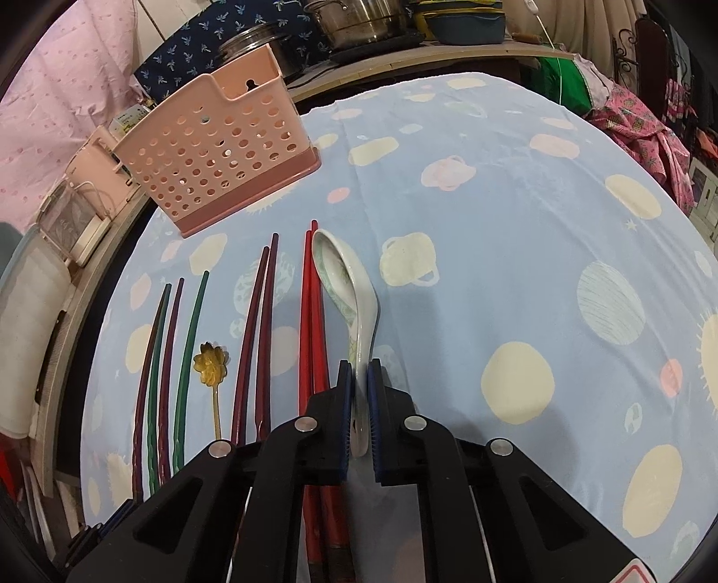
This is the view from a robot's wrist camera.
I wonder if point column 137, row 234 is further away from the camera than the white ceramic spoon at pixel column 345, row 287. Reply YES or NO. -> YES
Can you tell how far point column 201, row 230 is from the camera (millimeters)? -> 263mm
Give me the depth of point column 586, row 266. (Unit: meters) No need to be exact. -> 0.11m
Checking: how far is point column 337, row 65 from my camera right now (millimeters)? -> 577mm
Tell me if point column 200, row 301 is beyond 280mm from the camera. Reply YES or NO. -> NO
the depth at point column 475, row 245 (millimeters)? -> 143mm
